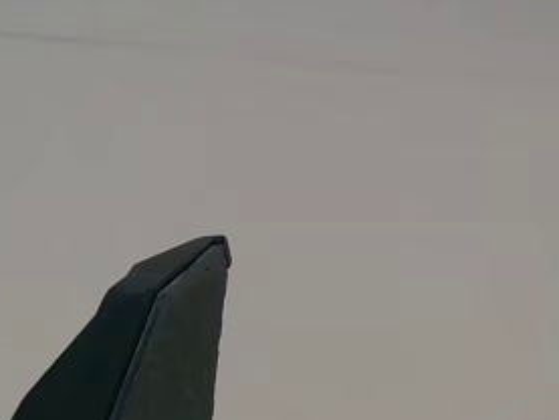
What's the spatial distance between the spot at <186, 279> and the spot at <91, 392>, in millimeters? roughly 26 millimeters
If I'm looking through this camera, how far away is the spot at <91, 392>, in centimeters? roughly 8.4 centimeters
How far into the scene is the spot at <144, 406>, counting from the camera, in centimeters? roughly 8.8 centimeters
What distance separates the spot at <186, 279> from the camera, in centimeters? roughly 10.8 centimeters
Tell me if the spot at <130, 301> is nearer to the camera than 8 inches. yep
